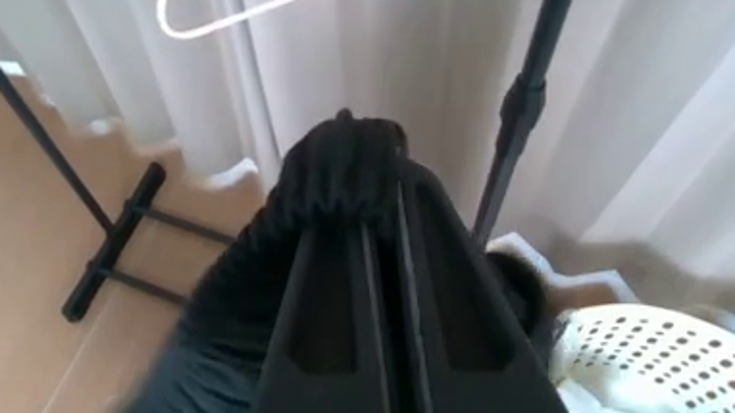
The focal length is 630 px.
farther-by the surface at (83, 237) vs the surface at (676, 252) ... 277 millimetres
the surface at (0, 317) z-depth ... 1281 millimetres
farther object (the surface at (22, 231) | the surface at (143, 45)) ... The surface at (22, 231)
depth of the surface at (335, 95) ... 1062 millimetres
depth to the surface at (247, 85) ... 1033 millimetres
